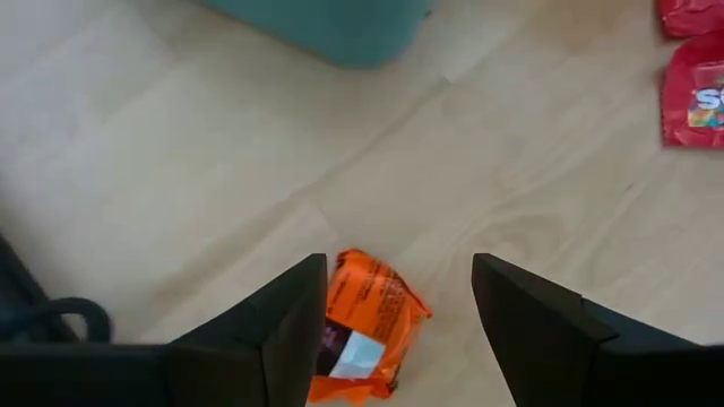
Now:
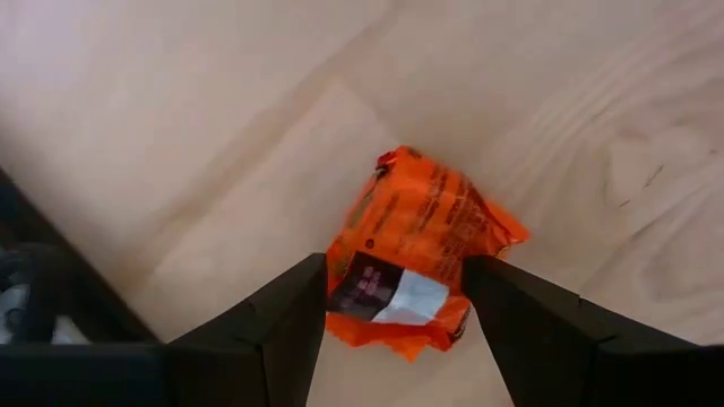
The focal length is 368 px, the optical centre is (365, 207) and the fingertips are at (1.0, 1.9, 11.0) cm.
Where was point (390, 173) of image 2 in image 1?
[344, 264]
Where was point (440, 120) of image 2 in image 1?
[374, 233]
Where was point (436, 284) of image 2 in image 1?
[375, 342]
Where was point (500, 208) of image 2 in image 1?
[413, 290]
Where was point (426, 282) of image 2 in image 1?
[368, 340]
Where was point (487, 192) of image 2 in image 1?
[404, 279]
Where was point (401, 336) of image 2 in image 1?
[350, 388]
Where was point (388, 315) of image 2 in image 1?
[341, 370]
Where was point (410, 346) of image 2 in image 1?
[357, 397]
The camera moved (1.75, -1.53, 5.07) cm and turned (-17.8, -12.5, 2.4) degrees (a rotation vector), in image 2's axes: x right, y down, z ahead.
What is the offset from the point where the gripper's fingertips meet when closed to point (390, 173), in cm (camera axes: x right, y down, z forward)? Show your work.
Same point in image 1: (344, 264)
Lens distortion: small
Without the rotation = (344, 264) rotated by (17.8, 12.5, -2.4) degrees = (425, 147)
Disparity in x = 425 - 390 = 35 px
Pixels from centre = 425 - 365 = 60 px
Depth = (focal length * move right - pixels from centre * move ahead) / disparity = (368 * 1.75 - 60 * 5.07) / 35 = (644 - 304.2) / 35 = 339.8 / 35 = 9.7 cm
Right of the camera = (x - centre x) * depth / focal length = (390 - 365) * 9.7 / 368 = 0.7 cm
Down from the camera = (y - centre y) * depth / focal length = (173 - 207) * 9.7 / 368 = -0.9 cm
From the fingertips = (right, down, depth) - fingertips = (0.7, -0.9, 9.7) - (1.0, 1.9, 11.0) = (-0.3, -2.8, -1.3) cm
Is that point where the fingertips would close? no
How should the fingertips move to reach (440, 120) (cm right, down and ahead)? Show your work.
Same point in image 1: (374, 233)
Lens distortion: small
Without the rotation = (374, 233) rotated by (17.8, 12.5, -2.4) degrees = (457, 113)
Disparity in x = 457 - 440 = 17 px
Pixels from centre = 457 - 365 = 92 px
Depth = (focal length * move right - pixels from centre * move ahead) / disparity = (368 * 1.75 - 92 * 5.07) / 17 = (644 - 466.44) / 17 = 177.56 / 17 = 10.4 cm
Right of the camera = (x - centre x) * depth / focal length = (440 - 365) * 10.4 / 368 = 2.1 cm
Down from the camera = (y - centre y) * depth / focal length = (120 - 207) * 10.4 / 368 = -2.5 cm
From the fingertips = (right, down, depth) - fingertips = (2.1, -2.5, 10.4) - (1.0, 1.9, 11.0) = (1.1, -4.4, -0.6) cm
Is that point where the fingertips would close? no
